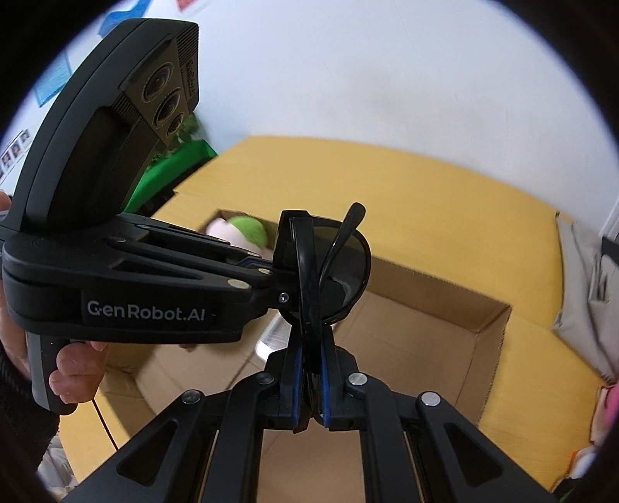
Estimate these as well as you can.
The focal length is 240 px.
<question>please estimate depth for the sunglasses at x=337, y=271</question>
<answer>Estimated at 12.6 cm.</answer>
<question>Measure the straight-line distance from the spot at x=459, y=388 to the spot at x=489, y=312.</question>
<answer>roughly 10.0 cm</answer>
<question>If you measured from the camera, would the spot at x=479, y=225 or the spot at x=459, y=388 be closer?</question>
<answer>It's the spot at x=459, y=388.</answer>
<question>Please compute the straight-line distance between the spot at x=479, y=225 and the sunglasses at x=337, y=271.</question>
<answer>About 41.2 cm.</answer>
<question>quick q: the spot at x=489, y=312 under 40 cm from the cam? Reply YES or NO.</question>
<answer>YES</answer>
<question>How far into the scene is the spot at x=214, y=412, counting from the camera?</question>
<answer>About 6.2 cm.</answer>
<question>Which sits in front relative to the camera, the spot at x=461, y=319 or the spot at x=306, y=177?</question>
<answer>It looks like the spot at x=461, y=319 is nearer.</answer>
